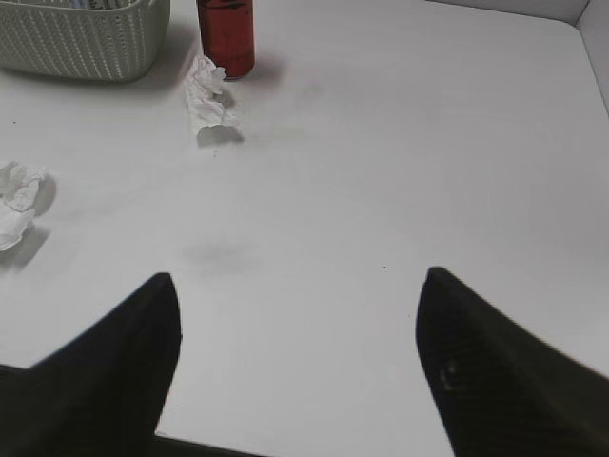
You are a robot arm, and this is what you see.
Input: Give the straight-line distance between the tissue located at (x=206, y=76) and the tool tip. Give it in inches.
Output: 15.3 in.
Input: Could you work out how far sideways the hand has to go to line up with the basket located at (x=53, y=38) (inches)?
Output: 8.6 in left.
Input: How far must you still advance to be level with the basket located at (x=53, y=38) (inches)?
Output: 14.2 in.
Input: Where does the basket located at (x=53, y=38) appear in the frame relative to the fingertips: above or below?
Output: Above.
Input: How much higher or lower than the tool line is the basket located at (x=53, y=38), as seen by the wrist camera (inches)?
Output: 1.5 in up.
